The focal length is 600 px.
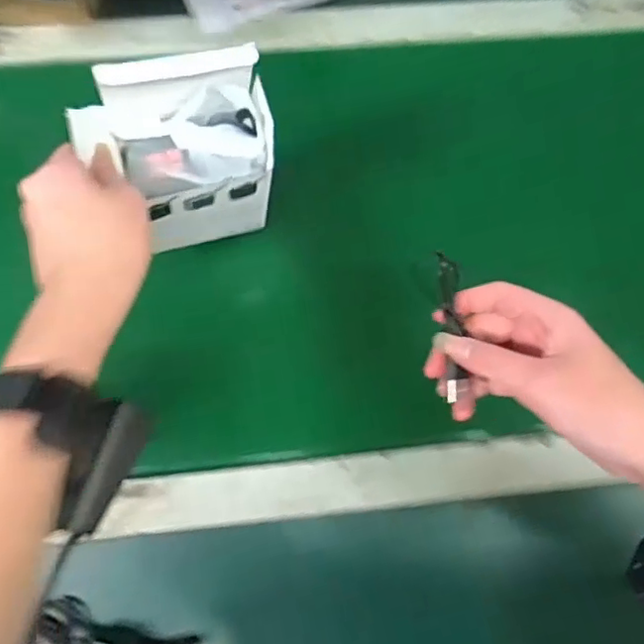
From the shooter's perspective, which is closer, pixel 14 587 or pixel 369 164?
pixel 14 587

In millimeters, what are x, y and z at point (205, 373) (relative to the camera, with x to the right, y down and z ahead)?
(-111, 48, 594)

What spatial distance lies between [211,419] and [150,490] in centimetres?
12.3

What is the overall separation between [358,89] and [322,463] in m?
0.349

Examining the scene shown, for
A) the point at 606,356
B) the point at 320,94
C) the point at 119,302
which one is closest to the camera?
the point at 606,356

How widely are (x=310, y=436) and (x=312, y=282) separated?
0.152 m

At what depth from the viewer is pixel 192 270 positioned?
1.950 feet

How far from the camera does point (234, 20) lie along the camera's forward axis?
1.970ft

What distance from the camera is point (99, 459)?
0.324 m

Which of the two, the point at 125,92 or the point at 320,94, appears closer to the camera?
the point at 125,92

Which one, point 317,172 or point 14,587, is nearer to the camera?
point 14,587

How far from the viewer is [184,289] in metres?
0.593

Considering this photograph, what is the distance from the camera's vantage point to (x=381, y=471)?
0.485 m

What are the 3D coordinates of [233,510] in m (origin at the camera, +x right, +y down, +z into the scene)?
(-0.066, 0.142, 0.471)

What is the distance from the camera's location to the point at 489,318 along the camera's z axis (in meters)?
0.325

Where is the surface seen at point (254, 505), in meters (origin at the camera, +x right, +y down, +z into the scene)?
(-0.051, 0.139, 0.474)

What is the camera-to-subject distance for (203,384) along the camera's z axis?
1.943ft

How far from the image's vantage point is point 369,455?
1.597 feet

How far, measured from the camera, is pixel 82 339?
0.988ft

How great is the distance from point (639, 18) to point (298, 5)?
14.18 inches

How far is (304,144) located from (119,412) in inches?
13.43

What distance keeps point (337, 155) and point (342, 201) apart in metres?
0.046

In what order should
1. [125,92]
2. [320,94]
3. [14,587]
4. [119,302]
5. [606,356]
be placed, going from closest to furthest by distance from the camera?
[14,587] < [606,356] < [119,302] < [125,92] < [320,94]
